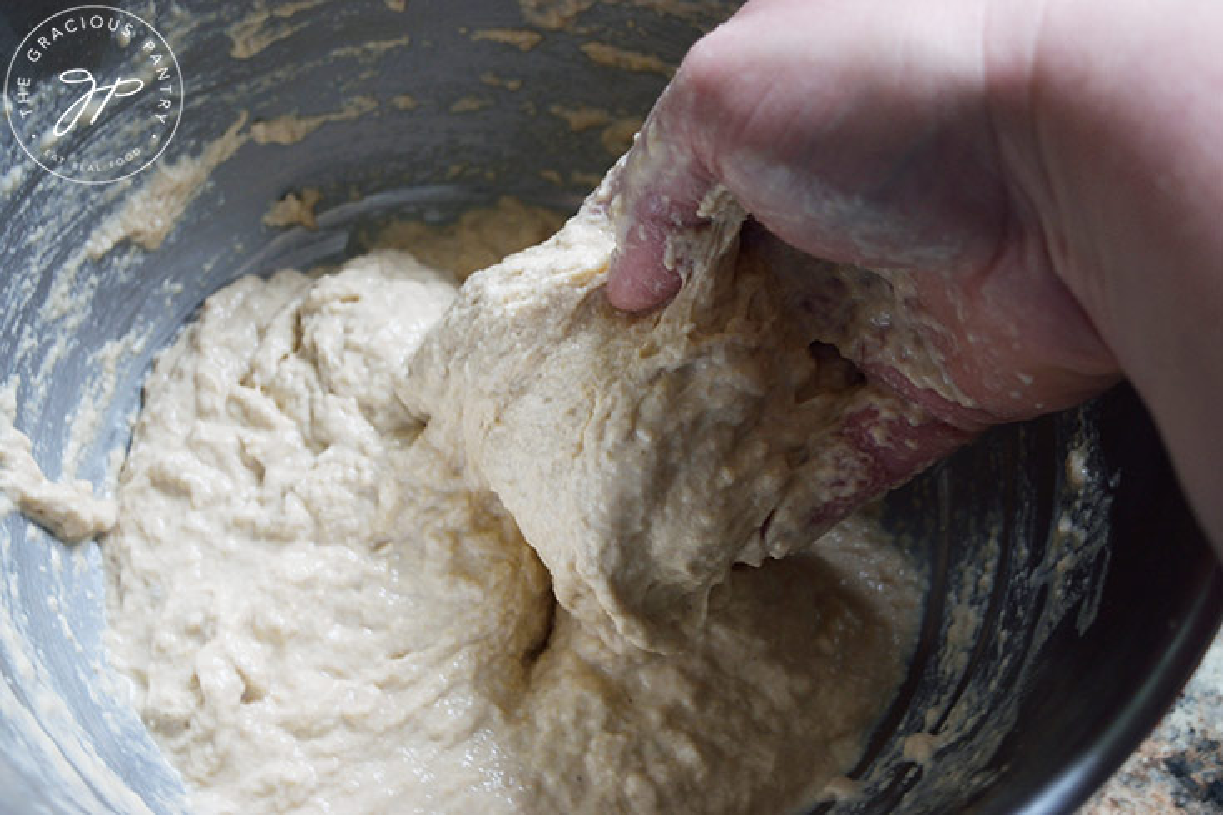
The depth of the sticky dough @ (x=503, y=541) is 42.6 cm.
distance from point (x=272, y=62) to the sticky dough @ (x=503, y=541) is roughly 14.9 cm
Point (x=272, y=62) appears at a camera distance of 44.9 cm.
The camera depth at point (x=1127, y=17) is 26.1 cm.
The camera's distance to point (x=671, y=172) comes out to 32.4 cm.
In camera coordinates, point (x=255, y=631) has a depth of 41.2 cm.
Going straight from point (x=671, y=172) to point (x=255, y=631) covers 17.1 cm.
